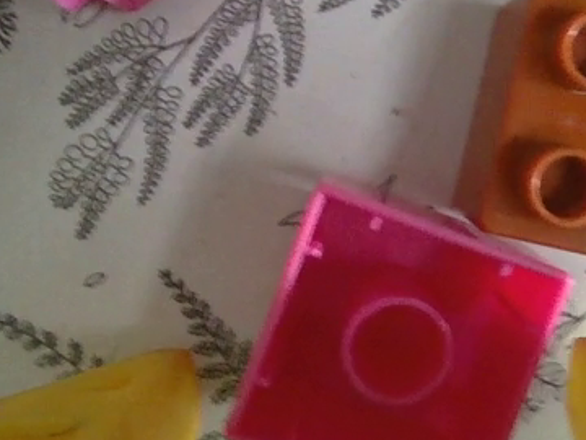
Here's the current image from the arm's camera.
Give me the fingertip distance to the upturned pink lego at (396, 346). Answer in a sentence.
Answer: From the fingertips, the distance to the upturned pink lego at (396, 346) comes to 2.1 centimeters.
